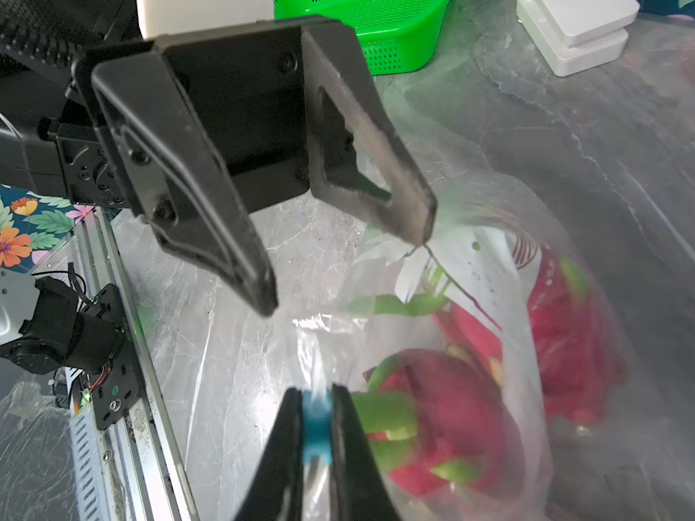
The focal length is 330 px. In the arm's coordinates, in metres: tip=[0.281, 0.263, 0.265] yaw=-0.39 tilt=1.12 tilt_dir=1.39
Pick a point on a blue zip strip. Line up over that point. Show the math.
Blue zip strip: pixel (315, 440)
Going straight down, the gripper lands at: (425, 448)
Offset right in the picture ≈ 0.009 m, after correcting for the viewing angle (in raw pixels, the point is left of the landing spot)
Offset up in the picture ≈ -0.009 m, after correcting for the viewing angle (in raw pixels, the point is above the landing spot)
Picture right, in the arm's axes = (cos(yaw), sin(yaw)) = (cos(-0.39), sin(-0.39)) = (0.925, -0.380)
Picture up, in the arm's axes = (-sin(yaw), cos(yaw)) = (0.380, 0.925)
Move = offset right × picture right + offset up × picture up = 0.009 × (0.925, -0.380) + (-0.009) × (0.380, 0.925) = (0.005, -0.012) m
New position = tip + move = (0.281, 0.263) + (0.005, -0.012) = (0.286, 0.251) m
Length of the move = √(0.005² + (-0.012)²) = 0.013 m
Lined up to begin with (within 0.02 m)? 0.013 < 0.02, so yes
